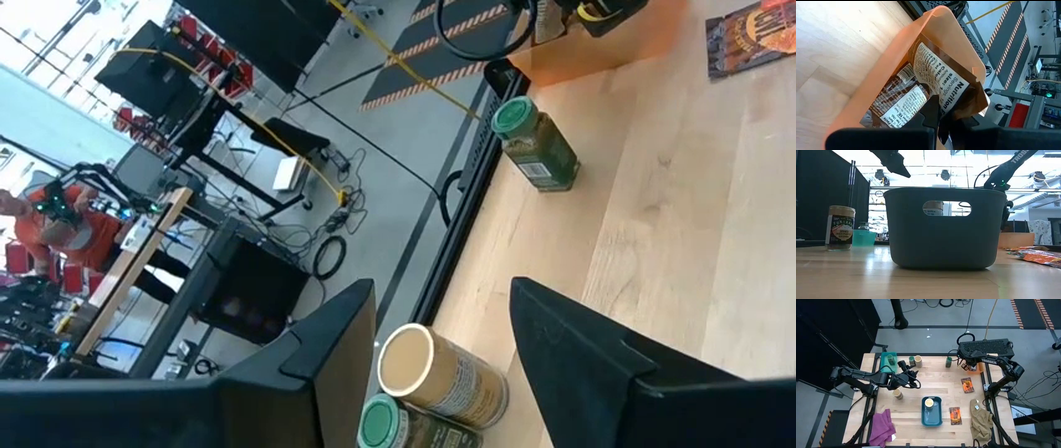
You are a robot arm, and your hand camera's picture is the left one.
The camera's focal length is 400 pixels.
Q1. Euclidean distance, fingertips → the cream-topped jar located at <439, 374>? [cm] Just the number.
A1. 21.1

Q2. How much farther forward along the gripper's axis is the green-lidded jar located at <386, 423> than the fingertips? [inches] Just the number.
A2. 5.3

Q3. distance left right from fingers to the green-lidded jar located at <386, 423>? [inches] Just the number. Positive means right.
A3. -0.9

